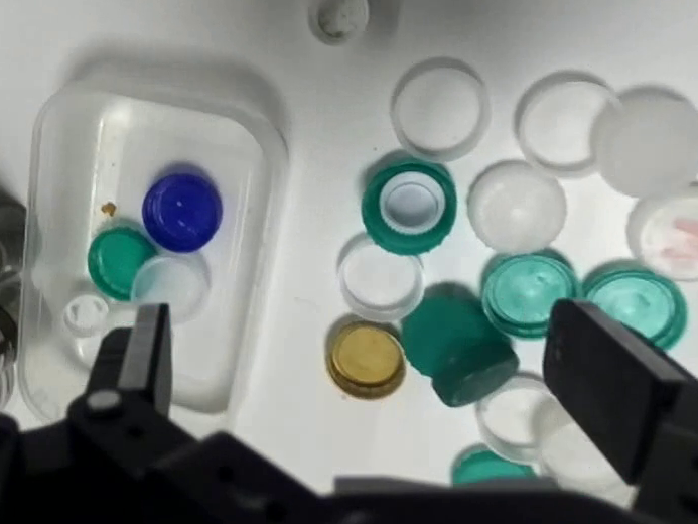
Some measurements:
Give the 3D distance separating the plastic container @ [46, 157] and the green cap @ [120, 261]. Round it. 0.07m.
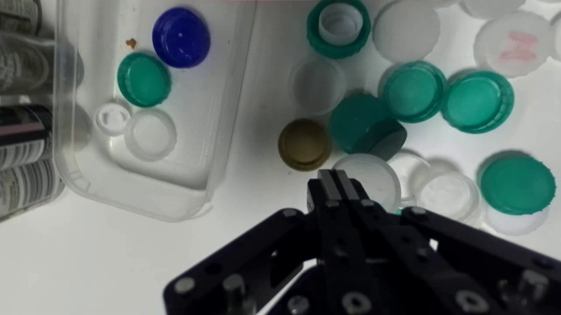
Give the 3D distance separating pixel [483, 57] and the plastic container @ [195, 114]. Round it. 0.20m.
